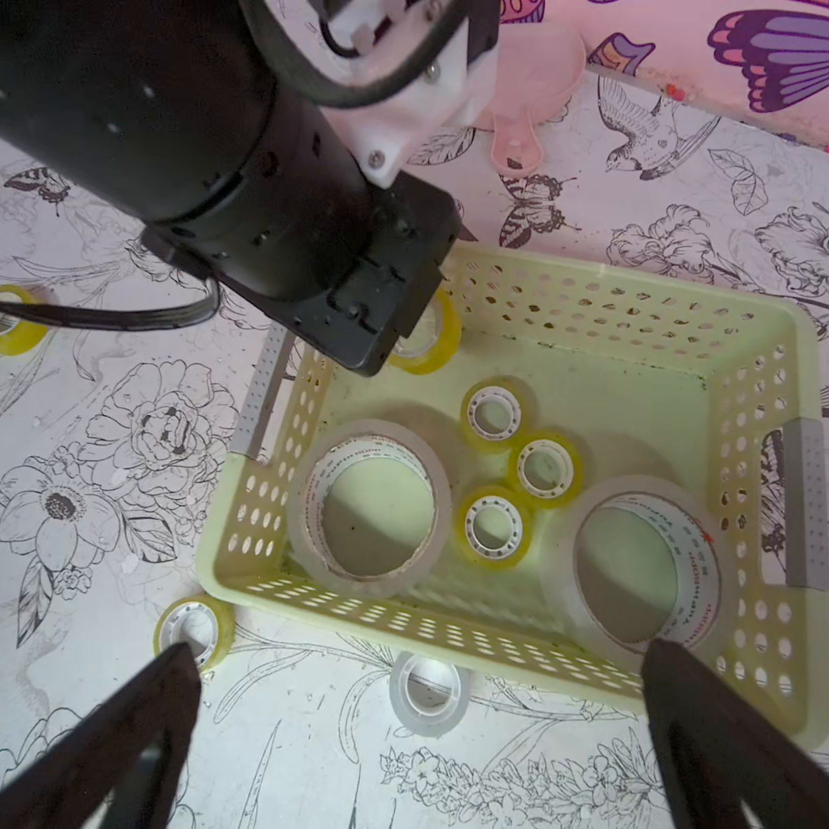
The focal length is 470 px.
Would you say the storage box located at (584, 298) is left or right of the gripper?
The storage box located at (584, 298)? right.

Where's the wide whitish roll located at (370, 503) relative to the claw, left or right?
Left, judging by the image.

what's the forward distance to the wide whitish roll located at (370, 503) from the fingertips along the approach axis
Round it.
About 8 inches along the axis.

remaining gripper advance to the storage box located at (584, 298)? Round it.
Estimated 9 inches.

